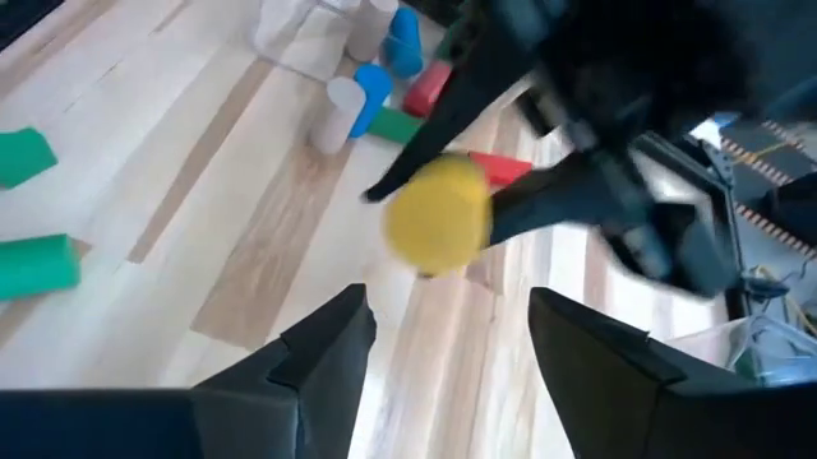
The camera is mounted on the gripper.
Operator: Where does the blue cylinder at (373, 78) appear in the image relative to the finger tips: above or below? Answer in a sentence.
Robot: In the image, the blue cylinder at (373, 78) is above the finger tips.
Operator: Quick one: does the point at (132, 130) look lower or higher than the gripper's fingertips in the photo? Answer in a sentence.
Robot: In the photo, the point at (132, 130) appears higher than the gripper's fingertips.
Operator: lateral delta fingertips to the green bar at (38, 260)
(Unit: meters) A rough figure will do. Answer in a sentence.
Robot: Lining my fingers up with the green bar at (38, 260) takes a sideways move of 0.21 m to the left.
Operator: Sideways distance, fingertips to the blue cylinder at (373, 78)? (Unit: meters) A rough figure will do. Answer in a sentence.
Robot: The horizontal offset in the image from the tool tip to the blue cylinder at (373, 78) is 0.04 m to the left.
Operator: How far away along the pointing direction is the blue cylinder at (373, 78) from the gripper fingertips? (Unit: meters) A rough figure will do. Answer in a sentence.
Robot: Along the gripper's pointing direction, the blue cylinder at (373, 78) lies ahead of the fingertips by 0.24 m.
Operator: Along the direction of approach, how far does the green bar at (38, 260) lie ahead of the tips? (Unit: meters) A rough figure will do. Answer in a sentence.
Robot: The axial distance from the jaws to the green bar at (38, 260) is 0.10 m.
